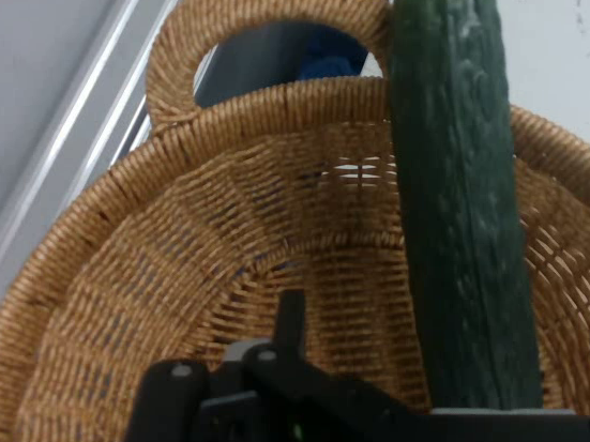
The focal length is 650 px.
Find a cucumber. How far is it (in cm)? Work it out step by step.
Pixel: (470, 288)
Edge pixels: (398, 181), (513, 168)
Span in pixels = sqrt((513 - 398)**2 + (181 - 168)**2) = 116 px
Real span ~ 3.7 cm
Depth = focal length * real span / span in pixels = 650 * 3.7 / 116 = 20.7 cm
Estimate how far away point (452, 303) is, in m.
0.20
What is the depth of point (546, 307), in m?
0.27
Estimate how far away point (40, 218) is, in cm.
41.9
